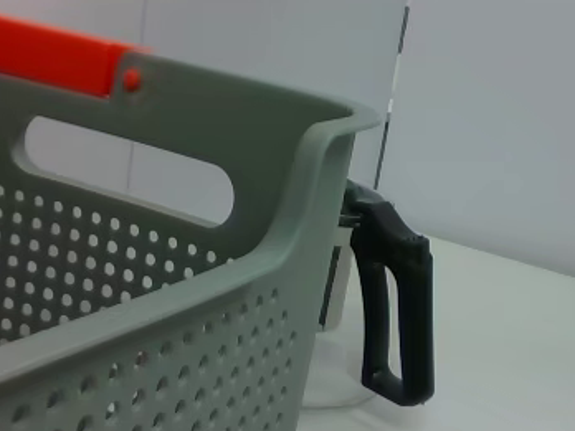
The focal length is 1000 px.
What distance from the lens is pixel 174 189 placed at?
2.264 ft

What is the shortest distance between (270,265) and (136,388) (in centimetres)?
5.6

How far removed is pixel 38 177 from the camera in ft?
1.468

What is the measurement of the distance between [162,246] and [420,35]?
1.833 feet

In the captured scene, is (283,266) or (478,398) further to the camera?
(478,398)

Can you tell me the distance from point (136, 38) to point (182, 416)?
0.383m

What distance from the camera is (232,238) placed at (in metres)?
0.407

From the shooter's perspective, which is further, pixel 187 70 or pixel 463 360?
pixel 463 360

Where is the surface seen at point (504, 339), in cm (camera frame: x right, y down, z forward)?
(15.6, 8.9, 71.4)

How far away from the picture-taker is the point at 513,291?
0.823m

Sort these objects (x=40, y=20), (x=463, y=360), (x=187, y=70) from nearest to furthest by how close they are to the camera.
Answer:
(x=187, y=70) → (x=40, y=20) → (x=463, y=360)

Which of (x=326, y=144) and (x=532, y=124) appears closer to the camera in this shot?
(x=326, y=144)

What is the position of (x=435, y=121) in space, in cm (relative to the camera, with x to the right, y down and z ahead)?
(13.7, -8.8, 93.4)

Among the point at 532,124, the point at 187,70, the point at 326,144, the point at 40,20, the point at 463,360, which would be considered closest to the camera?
the point at 326,144

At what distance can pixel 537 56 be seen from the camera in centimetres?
88.3

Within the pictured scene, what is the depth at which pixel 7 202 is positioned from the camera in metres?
0.454

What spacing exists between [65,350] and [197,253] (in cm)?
20.4

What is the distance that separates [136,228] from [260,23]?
13.21 inches

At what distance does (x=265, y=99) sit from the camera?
1.275 ft

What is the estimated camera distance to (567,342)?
2.391ft

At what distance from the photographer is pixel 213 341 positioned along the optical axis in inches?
11.04

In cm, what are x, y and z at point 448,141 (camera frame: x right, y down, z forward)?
(15.0, -6.9, 93.2)

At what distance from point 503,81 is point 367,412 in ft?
1.413
